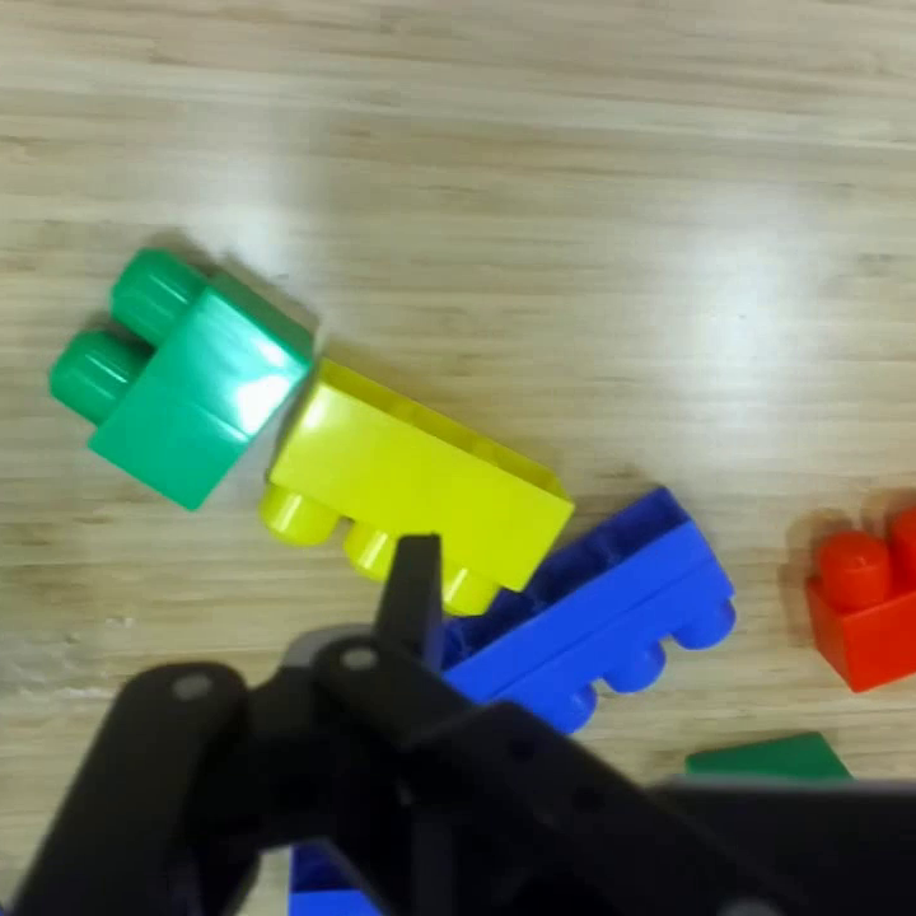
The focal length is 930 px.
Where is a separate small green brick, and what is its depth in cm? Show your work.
Location: (790, 758)
Endpoints: (688, 756), (836, 756)
Size in pixels = 836 - 688 = 148 px
Real size ≈ 6.3 cm
Distance = focal length × real size / size in pixels = 930 × 6.3 / 148 = 39.6 cm
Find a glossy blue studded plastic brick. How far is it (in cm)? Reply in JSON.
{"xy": [643, 548], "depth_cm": 33.4}
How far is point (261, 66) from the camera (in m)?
0.279
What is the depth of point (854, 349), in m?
0.352
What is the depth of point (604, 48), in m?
0.296
